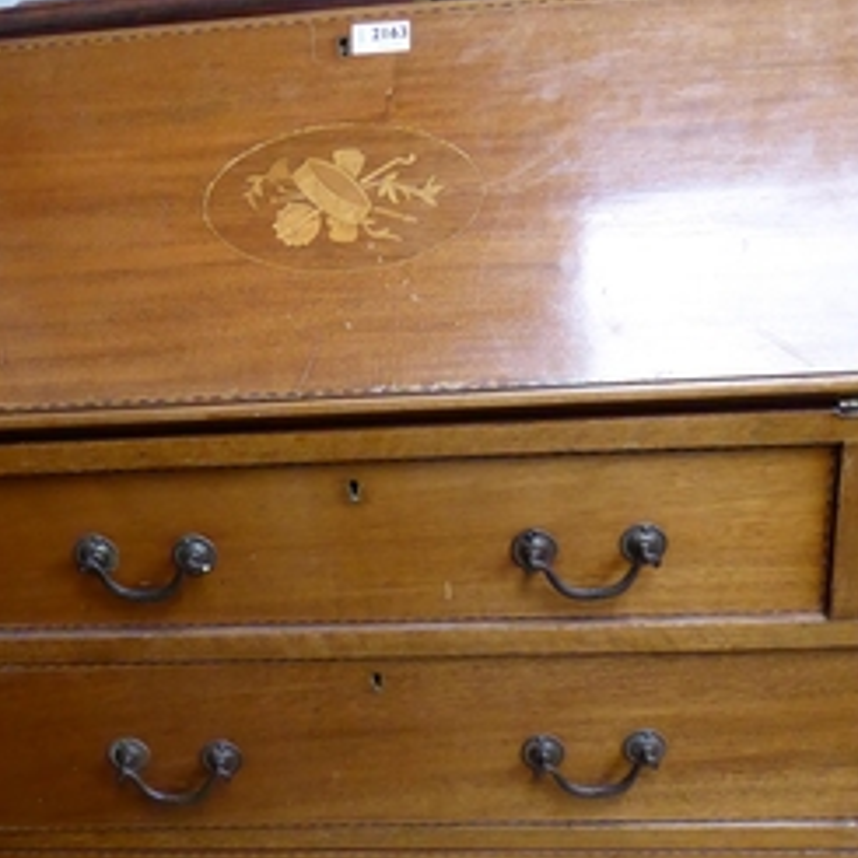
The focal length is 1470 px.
<question>How far is the top drawer at column 390, row 537 from me, looking through this camera?
(A) 59.7 inches (B) 16.2 inches (C) 25.0 inches (D) 38.6 inches</question>
<answer>D</answer>
<question>Not the pixel distance, the real one: how far is the middle drawer at column 404, row 740 from the top drawer at column 390, row 537?
(A) 3.7 inches (B) 6.6 inches</question>
<answer>B</answer>
<question>Compute the depth of the inlaid oval medallion in camera coordinates.
(A) 38.7 inches (B) 27.4 inches</question>
<answer>A</answer>
<question>Guess how far the mahogany bureau is from the lens.
(A) 38.5 inches (B) 148.4 inches (C) 75.5 inches (D) 291.5 inches</question>
<answer>A</answer>
<question>Tell me the distance from the viewpoint to the middle drawer at column 404, row 740.
(A) 12.0 inches (B) 41.7 inches (C) 22.3 inches</question>
<answer>B</answer>
<question>Please tell me the depth of pixel column 544, row 57 as seen from the camera.
(A) 72.5 inches (B) 134.1 inches (C) 247.9 inches (D) 39.2 inches</question>
<answer>D</answer>
<question>Depth of pixel column 726, row 457 from the viewer?
(A) 36.7 inches (B) 97.1 inches (C) 59.7 inches (D) 157.9 inches</question>
<answer>A</answer>
